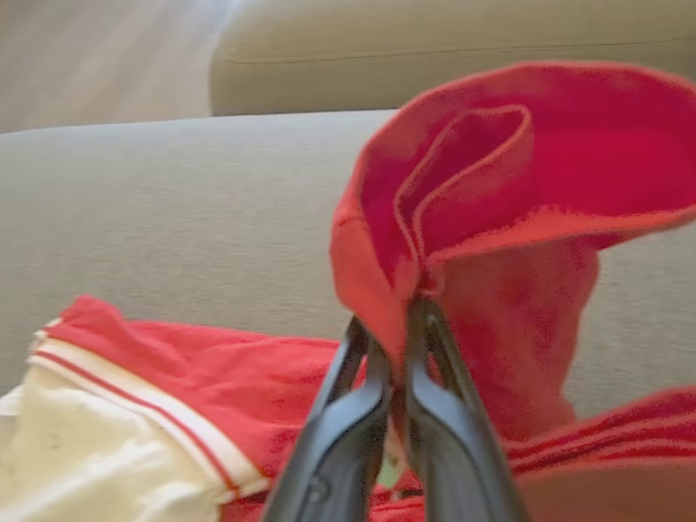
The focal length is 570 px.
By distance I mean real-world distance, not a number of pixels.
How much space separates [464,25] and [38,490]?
492 mm

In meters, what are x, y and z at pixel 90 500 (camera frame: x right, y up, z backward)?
(-0.108, -0.101, -0.243)

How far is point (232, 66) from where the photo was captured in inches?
24.58

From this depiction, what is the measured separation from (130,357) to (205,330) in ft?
0.130

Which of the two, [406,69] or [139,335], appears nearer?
[139,335]

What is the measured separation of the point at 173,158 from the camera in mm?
447

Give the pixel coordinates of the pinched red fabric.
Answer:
(537, 164)

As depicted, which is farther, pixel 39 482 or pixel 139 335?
pixel 139 335

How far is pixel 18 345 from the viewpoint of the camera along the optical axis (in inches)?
13.89

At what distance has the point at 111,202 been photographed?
0.425m

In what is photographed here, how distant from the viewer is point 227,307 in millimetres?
325

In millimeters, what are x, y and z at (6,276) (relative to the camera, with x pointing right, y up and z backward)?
(-231, -11, -400)

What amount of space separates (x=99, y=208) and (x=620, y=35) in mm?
458

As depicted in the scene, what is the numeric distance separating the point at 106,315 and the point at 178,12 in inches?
55.42

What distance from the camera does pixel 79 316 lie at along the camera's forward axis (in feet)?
1.052

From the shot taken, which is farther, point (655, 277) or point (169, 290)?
point (169, 290)

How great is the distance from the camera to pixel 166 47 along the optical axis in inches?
55.40

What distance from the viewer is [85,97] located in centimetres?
135.4
